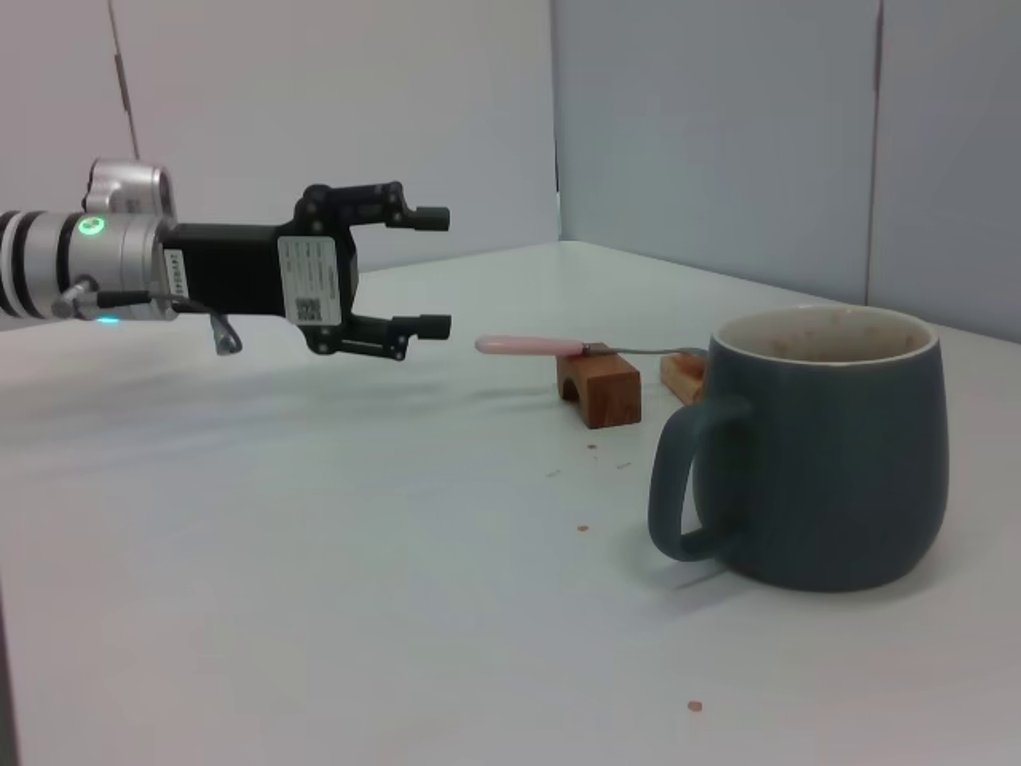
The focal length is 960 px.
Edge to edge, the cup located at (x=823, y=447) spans ten centimetres.
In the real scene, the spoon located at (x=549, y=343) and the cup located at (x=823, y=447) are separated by twenty-three centimetres, point to point.
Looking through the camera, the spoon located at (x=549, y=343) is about fifty-four centimetres away.
